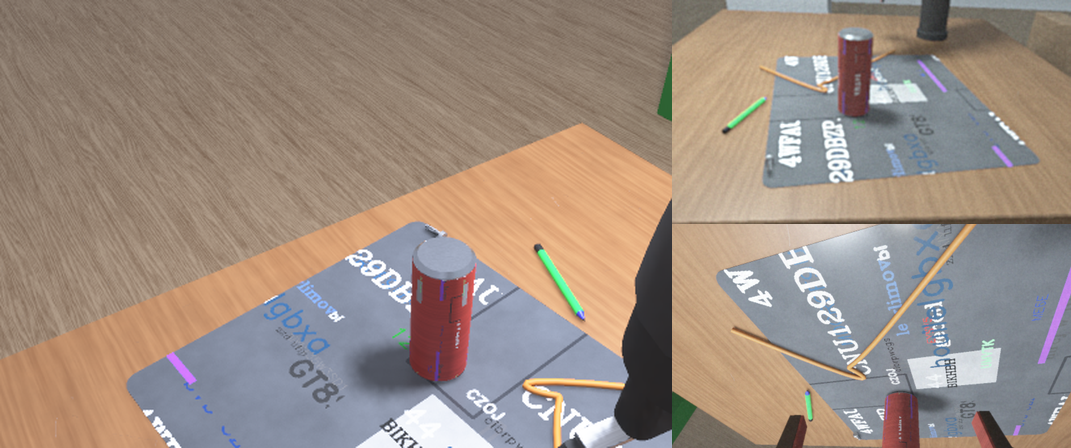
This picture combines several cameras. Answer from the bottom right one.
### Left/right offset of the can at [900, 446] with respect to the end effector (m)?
Right 0.026m.

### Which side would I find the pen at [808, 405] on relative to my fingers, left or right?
Left.

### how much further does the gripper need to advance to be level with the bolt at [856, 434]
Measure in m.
About 0.204m.

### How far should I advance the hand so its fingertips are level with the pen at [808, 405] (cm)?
About 19.1cm.

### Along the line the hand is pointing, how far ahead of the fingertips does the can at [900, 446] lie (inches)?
About 3.4in.

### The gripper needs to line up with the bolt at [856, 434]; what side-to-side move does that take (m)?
Left 0.045m.

